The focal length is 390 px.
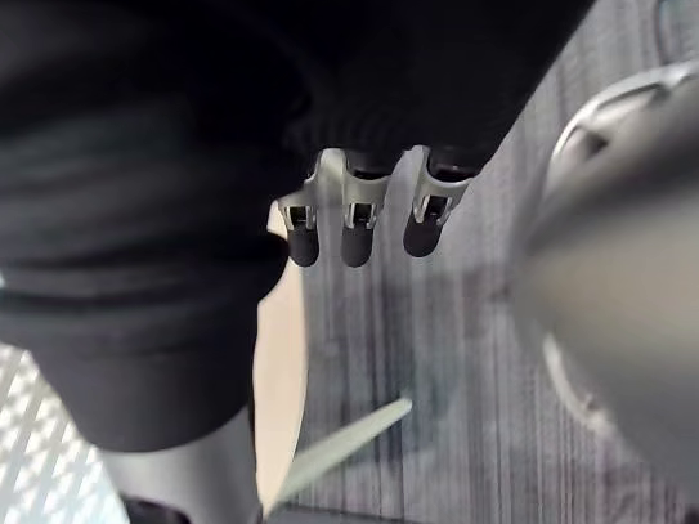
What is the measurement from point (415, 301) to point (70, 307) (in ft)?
1.93

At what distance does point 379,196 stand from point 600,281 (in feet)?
0.31

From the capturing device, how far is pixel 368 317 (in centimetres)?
64.1

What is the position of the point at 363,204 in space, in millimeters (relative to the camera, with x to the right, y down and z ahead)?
(6, -23, 159)

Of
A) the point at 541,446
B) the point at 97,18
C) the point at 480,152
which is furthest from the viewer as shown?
the point at 541,446

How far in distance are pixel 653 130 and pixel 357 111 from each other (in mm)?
84

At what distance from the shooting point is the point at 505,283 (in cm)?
57.3

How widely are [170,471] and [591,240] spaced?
3.58 inches

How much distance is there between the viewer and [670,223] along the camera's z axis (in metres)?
0.06

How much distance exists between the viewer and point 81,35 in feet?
0.12

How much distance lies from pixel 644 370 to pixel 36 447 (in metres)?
0.26

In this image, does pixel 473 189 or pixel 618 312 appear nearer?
pixel 618 312

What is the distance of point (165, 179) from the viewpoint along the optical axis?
4.7 cm

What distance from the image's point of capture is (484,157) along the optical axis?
11.6cm

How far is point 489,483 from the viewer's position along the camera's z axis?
1.809ft

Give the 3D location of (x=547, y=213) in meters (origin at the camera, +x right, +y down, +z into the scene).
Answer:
(0.072, -0.017, 0.144)

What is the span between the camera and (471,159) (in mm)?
117

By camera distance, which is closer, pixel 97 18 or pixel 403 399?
pixel 97 18

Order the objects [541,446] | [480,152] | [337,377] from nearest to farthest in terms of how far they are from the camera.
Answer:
[480,152]
[541,446]
[337,377]

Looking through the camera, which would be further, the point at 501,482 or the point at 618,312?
the point at 501,482

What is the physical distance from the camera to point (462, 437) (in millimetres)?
571

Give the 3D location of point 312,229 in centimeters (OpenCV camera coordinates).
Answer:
(-1.5, -1.3, 15.9)

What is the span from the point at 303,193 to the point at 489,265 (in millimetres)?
497
